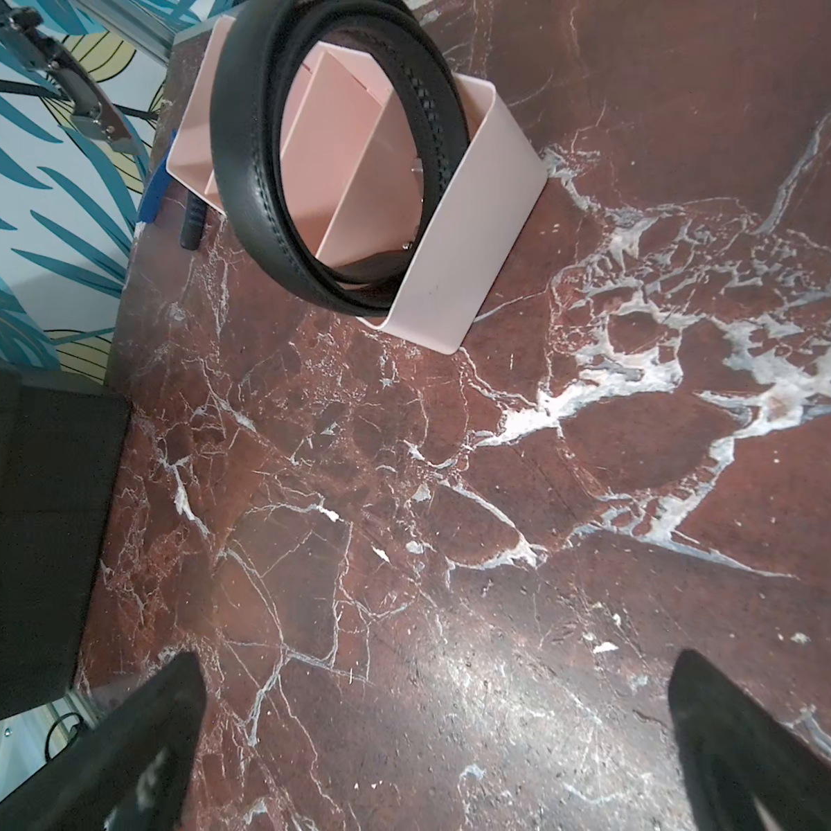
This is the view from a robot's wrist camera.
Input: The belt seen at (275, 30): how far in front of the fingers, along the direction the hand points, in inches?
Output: 5.3
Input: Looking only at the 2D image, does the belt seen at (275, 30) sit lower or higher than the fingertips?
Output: higher
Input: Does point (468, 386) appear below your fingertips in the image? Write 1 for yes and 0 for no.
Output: 0
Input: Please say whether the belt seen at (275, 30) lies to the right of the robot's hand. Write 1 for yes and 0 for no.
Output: 0
